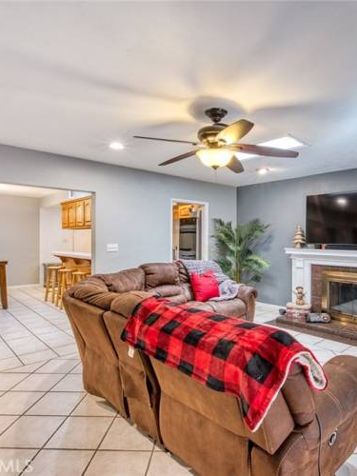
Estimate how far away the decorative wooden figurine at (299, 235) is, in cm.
526.2
